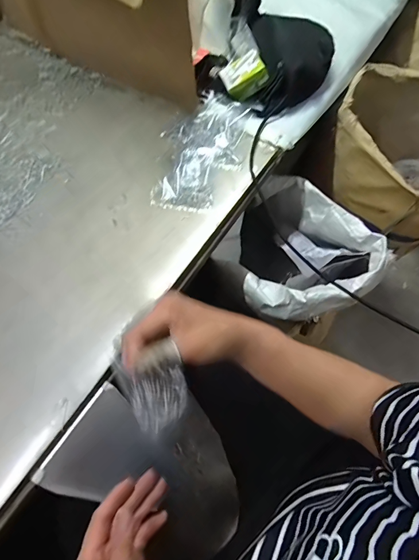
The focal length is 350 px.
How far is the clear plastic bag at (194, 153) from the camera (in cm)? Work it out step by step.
Opposite edges: (216, 95), (189, 212)
Real size ≈ 19.4 cm
Size in the image = √((216 - 189)² + (212 - 95)²) = 120 px
Depth = focal length · real size / size in the image = 350 · 19.4 / 120 = 56.6 cm
